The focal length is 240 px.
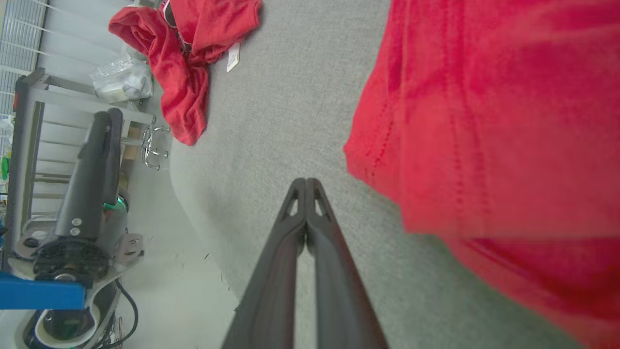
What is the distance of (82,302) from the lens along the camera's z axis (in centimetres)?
15.8

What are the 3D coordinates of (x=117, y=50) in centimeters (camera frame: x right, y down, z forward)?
(-180.2, -115.5, 214.5)

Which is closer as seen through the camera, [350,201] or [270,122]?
[350,201]

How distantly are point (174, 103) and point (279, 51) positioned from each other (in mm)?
180

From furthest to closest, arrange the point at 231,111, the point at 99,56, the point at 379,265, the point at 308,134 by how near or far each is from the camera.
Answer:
the point at 99,56, the point at 231,111, the point at 308,134, the point at 379,265

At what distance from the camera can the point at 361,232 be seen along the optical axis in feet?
0.473

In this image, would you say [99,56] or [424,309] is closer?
[424,309]

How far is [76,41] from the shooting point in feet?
6.403

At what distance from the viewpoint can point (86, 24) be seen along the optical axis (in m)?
1.985

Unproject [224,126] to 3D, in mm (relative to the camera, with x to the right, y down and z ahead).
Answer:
(-104, -57, 291)

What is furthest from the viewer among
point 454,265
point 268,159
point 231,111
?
point 231,111

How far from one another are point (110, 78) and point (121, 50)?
1.695 ft

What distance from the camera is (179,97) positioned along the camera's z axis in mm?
315

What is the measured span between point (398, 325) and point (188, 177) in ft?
1.141

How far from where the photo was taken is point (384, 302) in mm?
129

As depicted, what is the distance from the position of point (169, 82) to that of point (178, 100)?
0.083ft

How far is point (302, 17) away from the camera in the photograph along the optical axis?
8.45 inches

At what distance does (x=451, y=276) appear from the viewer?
10.8 centimetres

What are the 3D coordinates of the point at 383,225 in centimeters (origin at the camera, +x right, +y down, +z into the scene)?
(4.2, 3.0, 13.4)

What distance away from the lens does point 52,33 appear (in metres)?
1.804

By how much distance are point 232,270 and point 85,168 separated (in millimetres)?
157

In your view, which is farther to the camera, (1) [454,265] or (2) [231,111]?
(2) [231,111]

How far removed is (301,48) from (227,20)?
11.1cm
